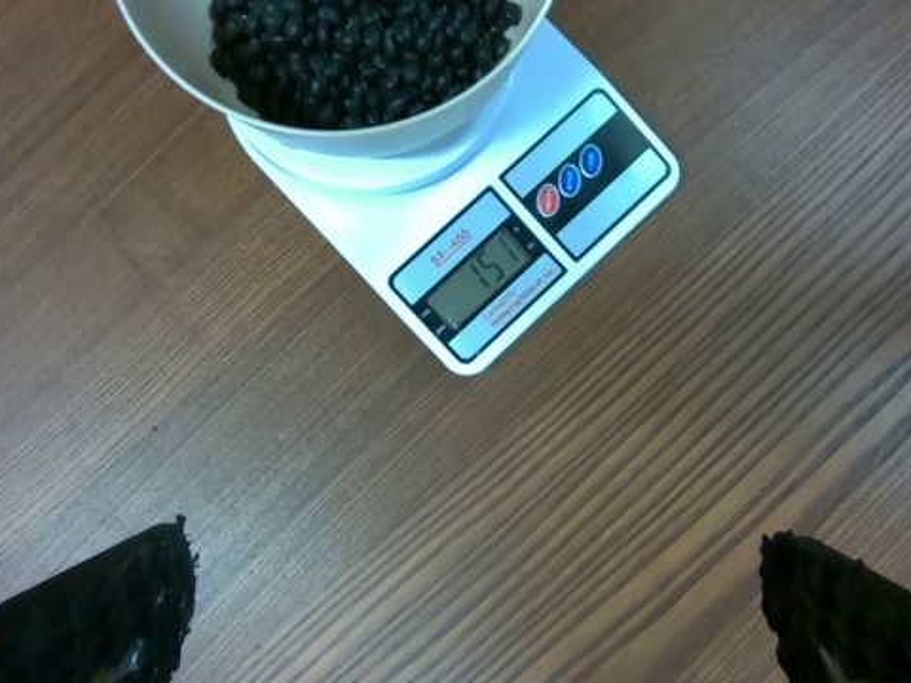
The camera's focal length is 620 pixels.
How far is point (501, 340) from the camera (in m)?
0.29
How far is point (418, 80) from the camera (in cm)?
25.6
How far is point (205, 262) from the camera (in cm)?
31.0
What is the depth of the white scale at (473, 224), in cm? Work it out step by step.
Real size ≈ 15.0 cm
Edge pixels: (346, 257), (572, 46)
Apparent size = sqrt((572 - 346)^2 + (257 - 46)^2) = 309 px
Depth = focal length * real size / apparent size = 620 * 15.0 / 309 = 30.1 cm
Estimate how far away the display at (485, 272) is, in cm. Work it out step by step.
Real size ≈ 5.0 cm
Edge pixels: (441, 315), (516, 243)
Apparent size = sqrt((516 - 441)^2 + (315 - 243)^2) = 104 px
Depth = focal length * real size / apparent size = 620 * 5.0 / 104 = 29.8 cm
